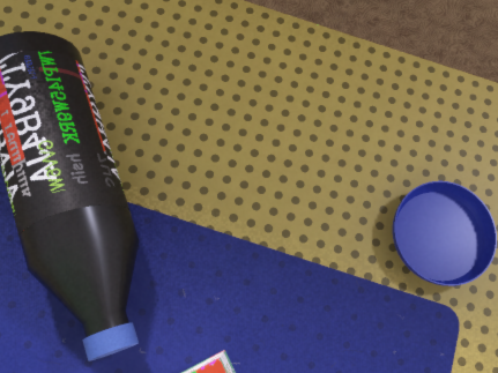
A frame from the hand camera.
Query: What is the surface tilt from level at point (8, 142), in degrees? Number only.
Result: 34
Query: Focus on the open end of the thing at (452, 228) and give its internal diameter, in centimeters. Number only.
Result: 8
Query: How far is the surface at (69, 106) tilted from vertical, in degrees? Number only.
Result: 51
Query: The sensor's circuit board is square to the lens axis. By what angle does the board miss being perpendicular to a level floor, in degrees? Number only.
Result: 72
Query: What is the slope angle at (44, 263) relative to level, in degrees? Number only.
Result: 41
